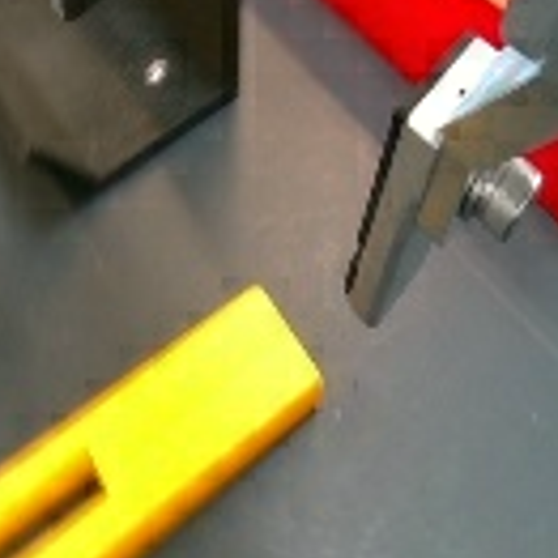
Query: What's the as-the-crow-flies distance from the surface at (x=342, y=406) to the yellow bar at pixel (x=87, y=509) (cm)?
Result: roughly 9cm
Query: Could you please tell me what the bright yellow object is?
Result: It looks like a yellow bar with a squared-off end and a slot cut into it.
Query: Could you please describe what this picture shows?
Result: A close-up view of a grey surface shows metal gripper parts, a slotted piece at the lower left, and some bright red material near the upper right.
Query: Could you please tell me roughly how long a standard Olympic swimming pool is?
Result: A standard Olympic swimming pool is 50 metres long.
